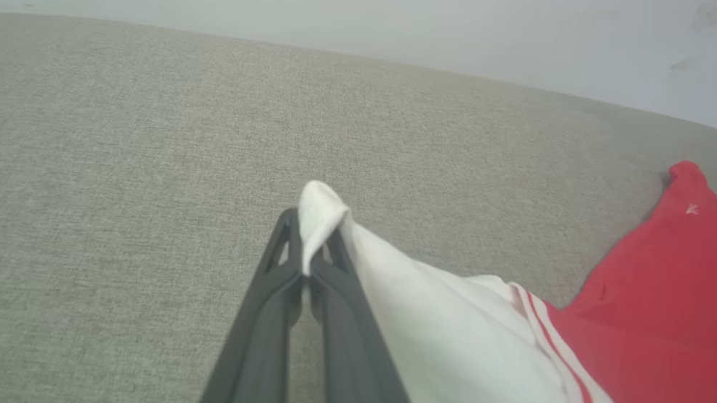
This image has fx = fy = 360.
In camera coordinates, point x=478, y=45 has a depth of 61 centimeters.
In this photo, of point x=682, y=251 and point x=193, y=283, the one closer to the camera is point x=193, y=283.
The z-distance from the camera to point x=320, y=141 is 25 centimeters.
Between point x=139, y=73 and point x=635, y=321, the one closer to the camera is point x=635, y=321.
